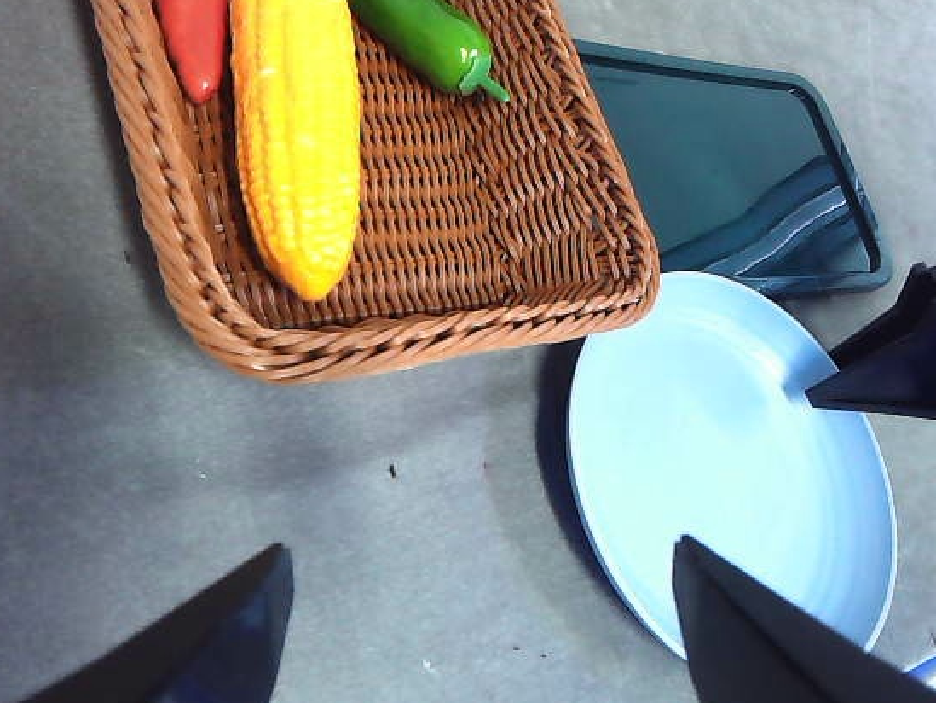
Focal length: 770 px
Which way would a fan aimed from the green pepper seen at (416, 23) at the carrot seen at (193, 23) push the air, right or left as seen by the camera?
Left

Sorting the image centre and the carrot seen at (193, 23) by x descending, which comes first, the centre or the object?
The centre

